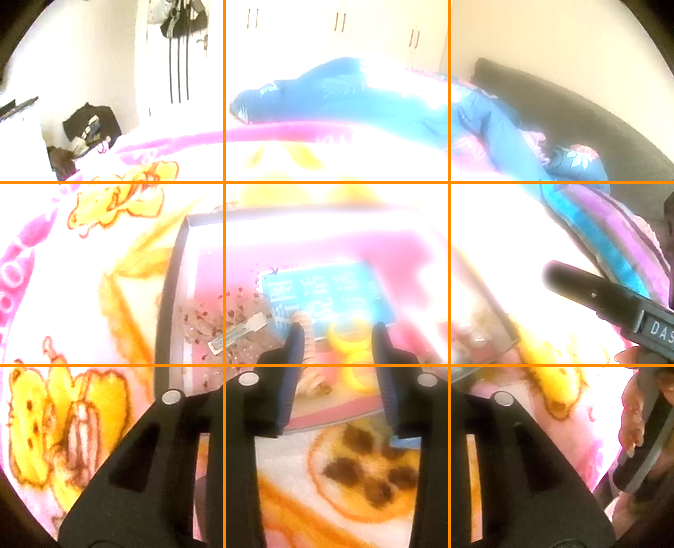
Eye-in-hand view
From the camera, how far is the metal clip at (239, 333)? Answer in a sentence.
The camera is 17.5 centimeters from the metal clip at (239, 333).
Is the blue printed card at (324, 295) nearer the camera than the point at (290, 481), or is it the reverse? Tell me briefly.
The point at (290, 481).
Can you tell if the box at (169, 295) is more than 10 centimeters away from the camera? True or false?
True
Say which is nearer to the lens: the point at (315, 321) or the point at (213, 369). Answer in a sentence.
It's the point at (213, 369).
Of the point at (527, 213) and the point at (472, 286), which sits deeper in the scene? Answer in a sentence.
The point at (527, 213) is the more distant one.
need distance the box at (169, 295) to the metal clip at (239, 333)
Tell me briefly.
Estimated: 7.6 centimeters.
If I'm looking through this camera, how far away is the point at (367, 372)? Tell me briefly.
About 19.1 centimeters from the camera.
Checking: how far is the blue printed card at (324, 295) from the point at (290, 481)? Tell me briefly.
Around 16.8 centimeters, point to point.
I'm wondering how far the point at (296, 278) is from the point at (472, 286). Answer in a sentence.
The distance is about 19.4 centimeters.
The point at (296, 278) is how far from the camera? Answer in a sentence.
It's 25.8 centimeters away.
